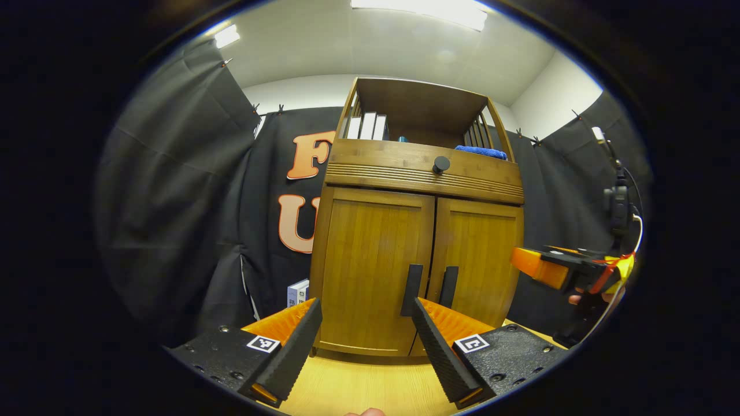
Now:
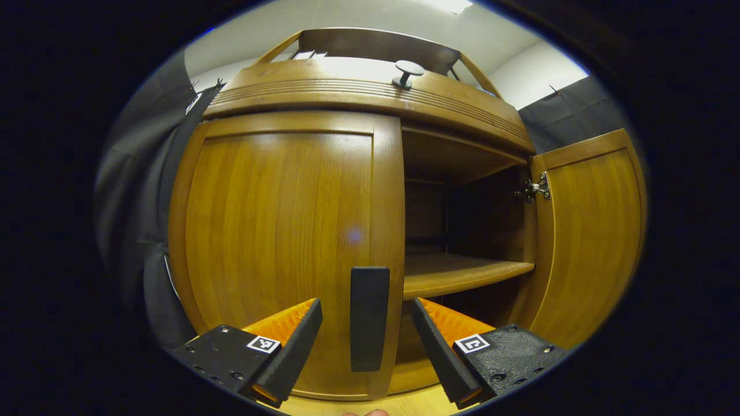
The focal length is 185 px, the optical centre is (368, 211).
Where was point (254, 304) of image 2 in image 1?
[362, 281]
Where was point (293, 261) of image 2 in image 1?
[386, 262]
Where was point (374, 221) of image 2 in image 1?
[420, 247]
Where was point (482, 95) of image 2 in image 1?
[491, 161]
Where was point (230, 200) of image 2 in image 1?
[357, 236]
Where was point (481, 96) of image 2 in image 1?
[490, 164]
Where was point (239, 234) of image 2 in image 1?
[361, 251]
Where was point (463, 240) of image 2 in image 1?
hidden
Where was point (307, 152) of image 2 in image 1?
[393, 216]
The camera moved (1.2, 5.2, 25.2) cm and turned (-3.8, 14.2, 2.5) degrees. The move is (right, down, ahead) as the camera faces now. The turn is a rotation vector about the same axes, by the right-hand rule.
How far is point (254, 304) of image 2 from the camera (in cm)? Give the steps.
Same point in image 1: (362, 281)
Lens distortion: too large to triangulate
Estimated depth ~ 13.7 cm
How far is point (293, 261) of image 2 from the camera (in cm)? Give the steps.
Same point in image 1: (386, 262)
Lens distortion: too large to triangulate
Estimated depth ~ 15.2 cm
